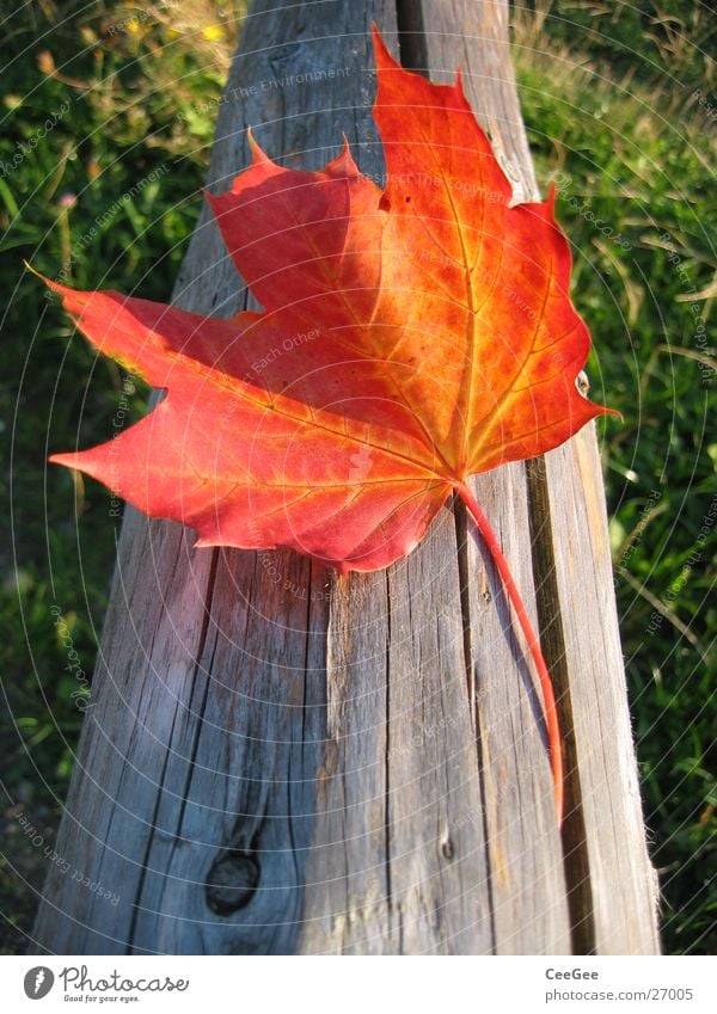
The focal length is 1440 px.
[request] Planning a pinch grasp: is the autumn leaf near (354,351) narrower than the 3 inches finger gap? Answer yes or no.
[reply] no
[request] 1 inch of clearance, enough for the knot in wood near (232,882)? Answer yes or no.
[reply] yes
